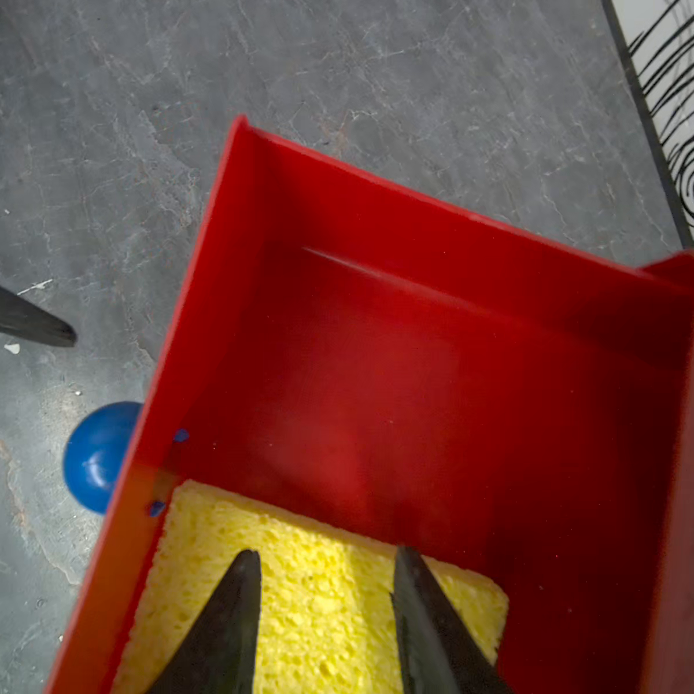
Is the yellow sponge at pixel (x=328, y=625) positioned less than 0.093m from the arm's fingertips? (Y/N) Y
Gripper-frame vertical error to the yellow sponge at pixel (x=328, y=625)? down 0.048m
